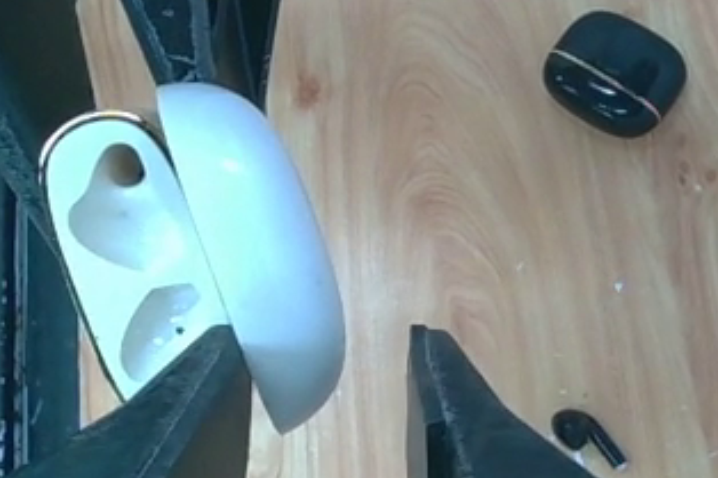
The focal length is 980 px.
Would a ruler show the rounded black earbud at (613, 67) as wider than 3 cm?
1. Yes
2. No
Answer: 1
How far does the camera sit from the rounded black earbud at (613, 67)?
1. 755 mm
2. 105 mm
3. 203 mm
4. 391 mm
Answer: 4
